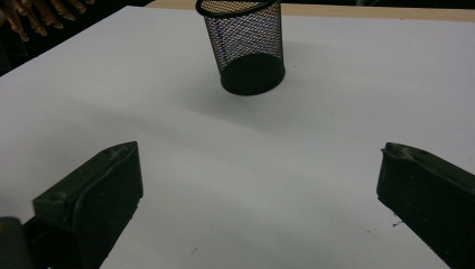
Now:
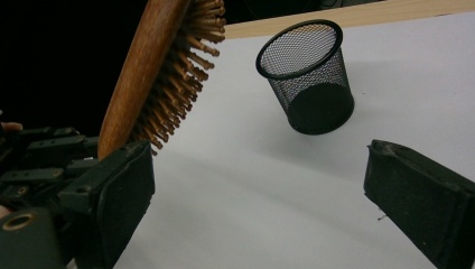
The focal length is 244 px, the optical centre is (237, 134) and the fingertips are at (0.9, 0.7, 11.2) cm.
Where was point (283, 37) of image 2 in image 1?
out of view
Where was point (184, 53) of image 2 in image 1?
out of view
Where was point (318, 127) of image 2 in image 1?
[249, 88]
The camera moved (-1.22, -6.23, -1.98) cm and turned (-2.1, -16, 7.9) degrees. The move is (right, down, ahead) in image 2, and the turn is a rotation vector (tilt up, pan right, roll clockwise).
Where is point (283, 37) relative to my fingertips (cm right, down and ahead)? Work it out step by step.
Same point in image 1: out of view, so can't triangulate
Depth by eye ≈ 27.9 cm
Right of the camera = (x − centre x) × depth ÷ focal length = (283 − 237) × 27.9 ÷ 244 = 5.3 cm
Down from the camera = (y − centre y) × depth ÷ focal length = (37 − 134) × 27.9 ÷ 244 = -11.1 cm
From the fingertips = (right, down, depth) − fingertips = (5.3, -11.1, 27.9) − (0.9, 0.7, 11.2) = (4.4, -11.8, 16.7) cm
Would closing now pinch that exact spot? no
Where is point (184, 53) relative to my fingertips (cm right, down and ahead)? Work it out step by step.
Same point in image 1: out of view, so can't triangulate
Depth by eye ≈ 15.7 cm
Right of the camera = (x − centre x) × depth ÷ focal length = (184 − 237) × 15.7 ÷ 244 = -3.4 cm
Down from the camera = (y − centre y) × depth ÷ focal length = (53 − 134) × 15.7 ÷ 244 = -5.2 cm
From the fingertips = (right, down, depth) − fingertips = (-3.4, -5.2, 15.7) − (0.9, 0.7, 11.2) = (-4.3, -5.9, 4.5) cm
Would closing now pinch that exact spot? no
